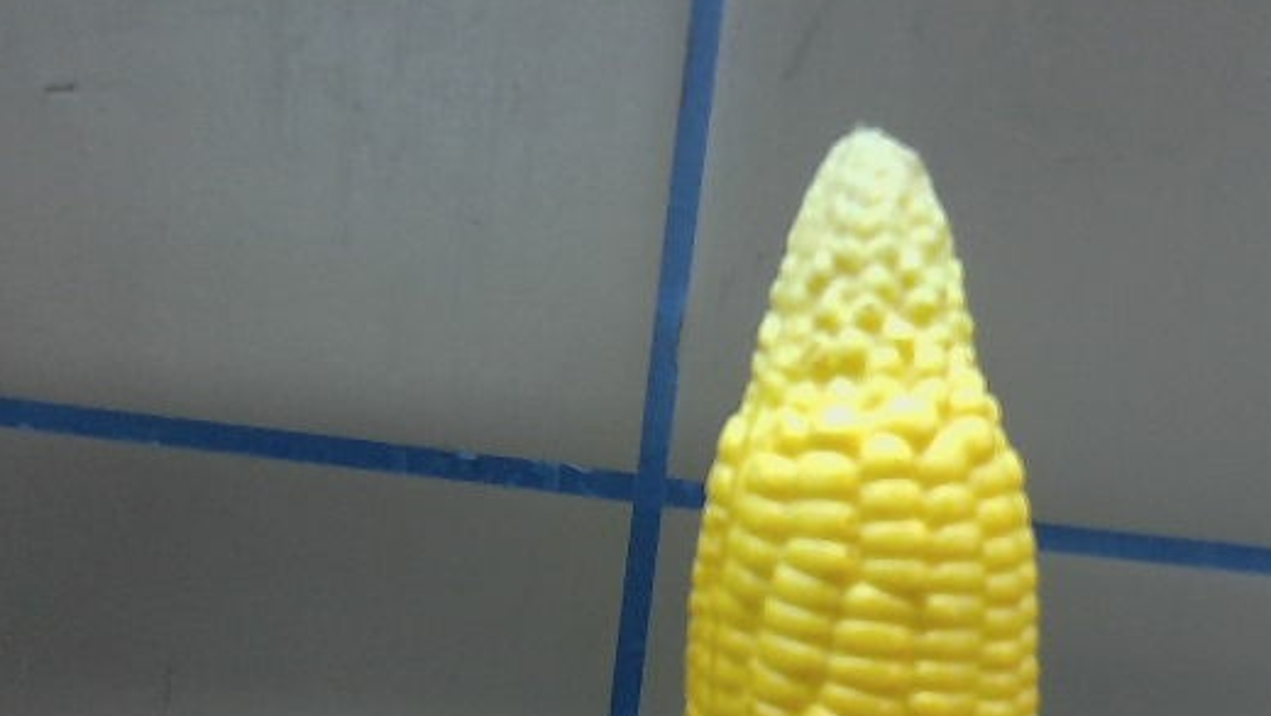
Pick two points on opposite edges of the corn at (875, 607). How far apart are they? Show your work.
Actual span ≈ 4.1 cm
Edges: (690, 607), (1037, 607)
Apparent span = 1037 - 690 = 347 px
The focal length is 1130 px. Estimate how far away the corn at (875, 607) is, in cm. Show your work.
Distance from the camera = focal length * actual span / apparent span = 1130 * 4.1 / 347 = 13.4 cm
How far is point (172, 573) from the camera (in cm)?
37.3
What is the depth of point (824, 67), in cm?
35.8
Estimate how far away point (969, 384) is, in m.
0.125
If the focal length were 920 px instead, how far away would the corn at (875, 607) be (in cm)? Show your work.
Distance from the camera = focal length * actual span / apparent span = 920 * 4.1 / 347 = 10.9 cm
